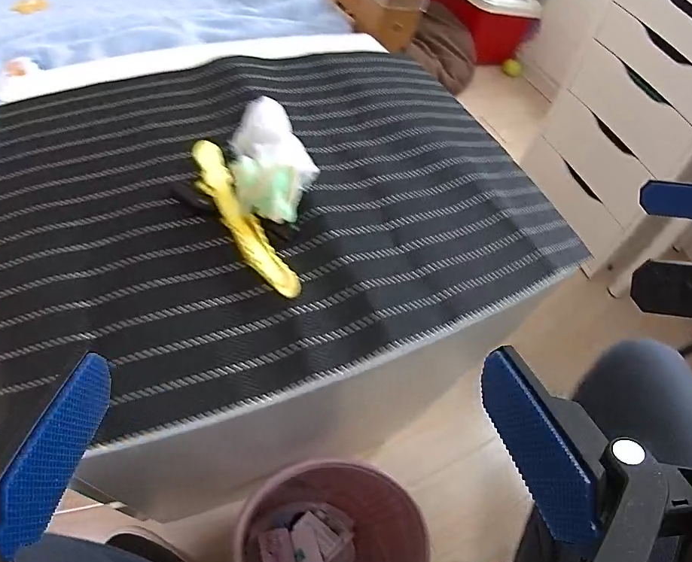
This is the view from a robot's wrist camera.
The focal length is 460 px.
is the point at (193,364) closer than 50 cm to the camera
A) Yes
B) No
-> A
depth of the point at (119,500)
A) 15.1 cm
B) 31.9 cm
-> B
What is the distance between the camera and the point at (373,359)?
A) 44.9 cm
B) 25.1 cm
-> B
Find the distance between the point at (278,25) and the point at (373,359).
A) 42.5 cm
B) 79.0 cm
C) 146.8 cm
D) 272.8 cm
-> A
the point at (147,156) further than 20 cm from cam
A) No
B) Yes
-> B
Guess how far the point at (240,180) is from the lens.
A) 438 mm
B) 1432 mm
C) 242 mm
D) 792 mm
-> C
